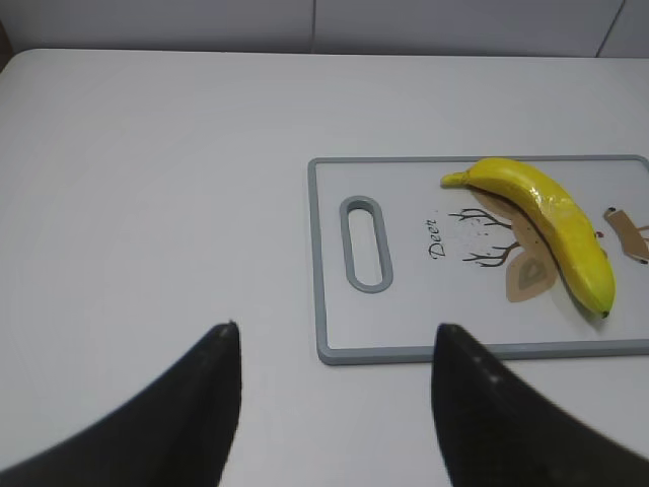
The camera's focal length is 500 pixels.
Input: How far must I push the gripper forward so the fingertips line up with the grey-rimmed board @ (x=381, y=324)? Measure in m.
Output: Estimated 0.244 m.
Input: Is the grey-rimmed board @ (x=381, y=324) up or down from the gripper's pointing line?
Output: It's down in the gripper's frame.
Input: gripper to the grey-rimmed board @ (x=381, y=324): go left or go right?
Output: Right, that's it.
